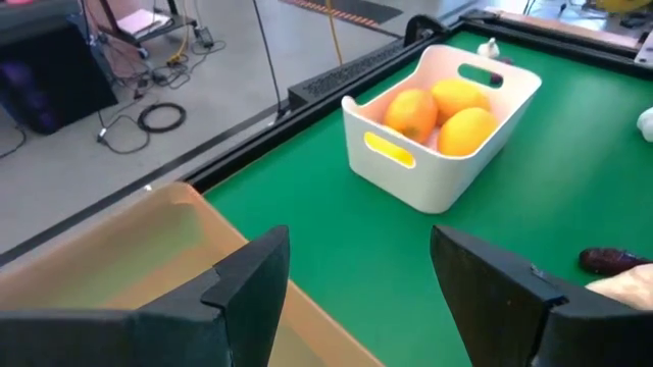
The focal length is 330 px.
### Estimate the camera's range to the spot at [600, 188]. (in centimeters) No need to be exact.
35 cm or so.

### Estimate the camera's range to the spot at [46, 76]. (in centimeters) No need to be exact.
179 cm or so.

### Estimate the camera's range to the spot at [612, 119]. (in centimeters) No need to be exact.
43 cm or so.

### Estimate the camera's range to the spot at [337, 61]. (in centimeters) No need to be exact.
236 cm or so.

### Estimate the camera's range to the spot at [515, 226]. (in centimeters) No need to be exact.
31 cm or so.

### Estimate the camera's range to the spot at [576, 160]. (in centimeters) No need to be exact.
38 cm or so.

